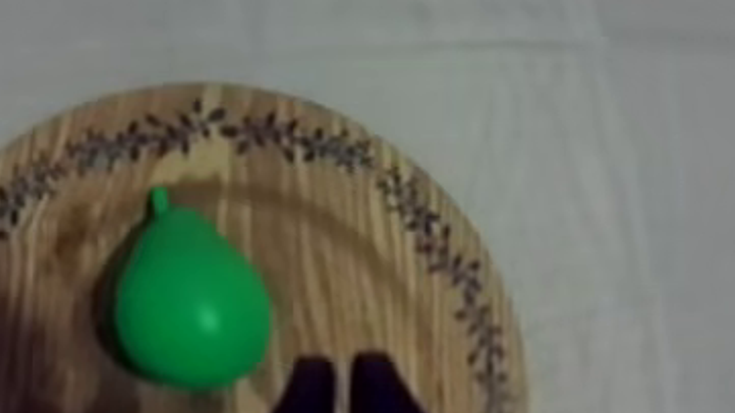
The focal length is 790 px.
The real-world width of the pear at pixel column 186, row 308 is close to 7.3 centimetres.
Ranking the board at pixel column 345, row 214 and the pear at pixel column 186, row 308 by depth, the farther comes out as the board.
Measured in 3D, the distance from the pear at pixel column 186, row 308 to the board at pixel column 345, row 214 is 10.9 centimetres.
